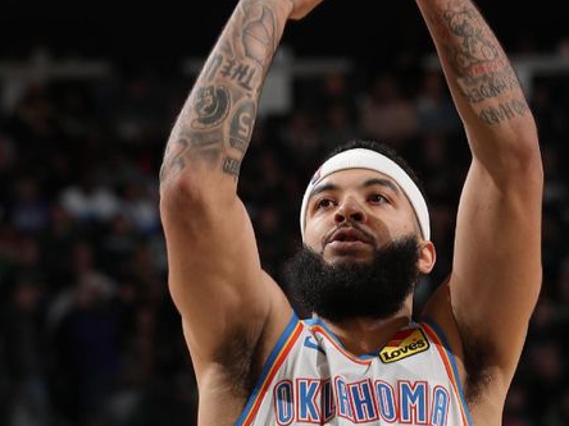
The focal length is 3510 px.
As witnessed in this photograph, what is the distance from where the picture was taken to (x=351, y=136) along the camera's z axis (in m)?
27.4

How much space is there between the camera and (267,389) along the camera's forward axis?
7.28 meters

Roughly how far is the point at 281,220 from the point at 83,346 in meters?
2.07

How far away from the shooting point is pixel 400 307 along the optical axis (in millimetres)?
7664

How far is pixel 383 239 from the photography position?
25.0 ft

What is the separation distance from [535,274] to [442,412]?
1.54 feet

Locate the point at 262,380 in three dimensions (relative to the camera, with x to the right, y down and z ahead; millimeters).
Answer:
(-47, 350, 7308)

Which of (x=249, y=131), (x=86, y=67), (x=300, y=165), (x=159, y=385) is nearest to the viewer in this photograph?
(x=249, y=131)

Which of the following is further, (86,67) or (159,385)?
(86,67)

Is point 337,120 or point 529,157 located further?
point 337,120

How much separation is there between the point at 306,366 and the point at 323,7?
2841 centimetres

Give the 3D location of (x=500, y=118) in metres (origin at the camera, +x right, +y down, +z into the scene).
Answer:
(0.46, -0.20, 7.51)

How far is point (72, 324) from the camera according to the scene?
23.4 metres

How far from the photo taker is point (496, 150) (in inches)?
296

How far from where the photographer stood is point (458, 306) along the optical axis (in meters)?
7.73

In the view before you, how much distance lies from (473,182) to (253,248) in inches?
23.3

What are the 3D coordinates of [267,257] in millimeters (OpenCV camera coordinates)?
(-117, 303, 23730)

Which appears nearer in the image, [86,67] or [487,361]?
[487,361]

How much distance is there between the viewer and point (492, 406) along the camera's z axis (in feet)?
24.9

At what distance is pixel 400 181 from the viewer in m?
7.96

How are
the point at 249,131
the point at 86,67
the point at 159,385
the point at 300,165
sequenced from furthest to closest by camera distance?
the point at 86,67, the point at 300,165, the point at 159,385, the point at 249,131

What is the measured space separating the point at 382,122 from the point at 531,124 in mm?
20462

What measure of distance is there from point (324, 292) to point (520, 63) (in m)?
27.0
